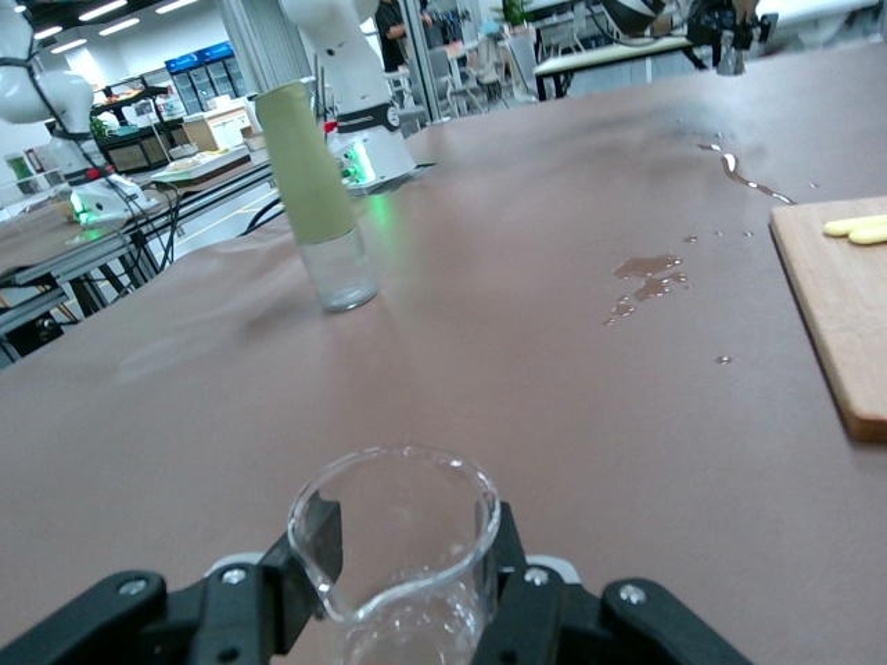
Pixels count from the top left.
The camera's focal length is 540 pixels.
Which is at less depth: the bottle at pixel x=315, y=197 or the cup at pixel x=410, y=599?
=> The closer one is the cup.
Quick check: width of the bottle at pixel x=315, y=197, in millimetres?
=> roughly 65 mm
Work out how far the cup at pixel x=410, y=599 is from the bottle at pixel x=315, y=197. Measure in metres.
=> Just about 0.478 m.
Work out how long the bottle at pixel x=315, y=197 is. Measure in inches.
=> Approximately 9.1 in.
